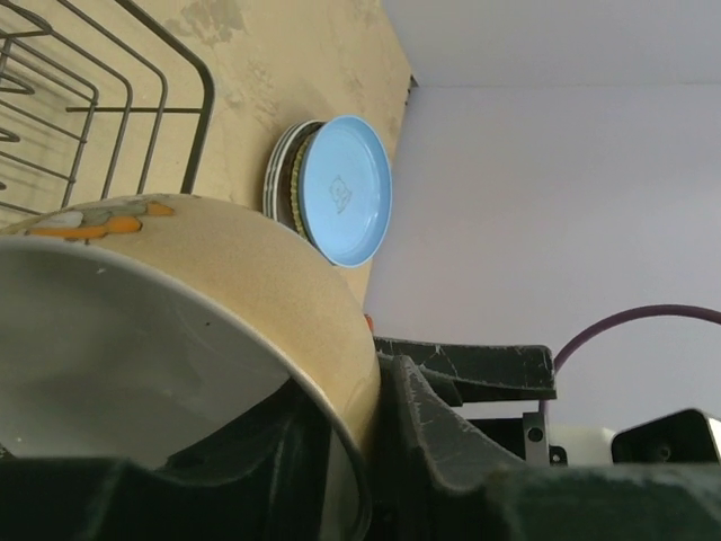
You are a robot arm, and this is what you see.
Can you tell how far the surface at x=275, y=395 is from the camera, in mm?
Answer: approx. 100 mm
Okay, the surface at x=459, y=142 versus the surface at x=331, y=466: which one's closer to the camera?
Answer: the surface at x=331, y=466
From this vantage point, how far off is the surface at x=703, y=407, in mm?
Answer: approx. 725 mm
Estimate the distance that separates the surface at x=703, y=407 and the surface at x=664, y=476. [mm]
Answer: approx. 888 mm
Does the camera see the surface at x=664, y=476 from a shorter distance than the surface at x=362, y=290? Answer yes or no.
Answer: yes
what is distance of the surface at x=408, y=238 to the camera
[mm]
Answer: approx. 999 mm
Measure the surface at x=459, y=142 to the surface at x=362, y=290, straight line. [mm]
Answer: approx. 375 mm
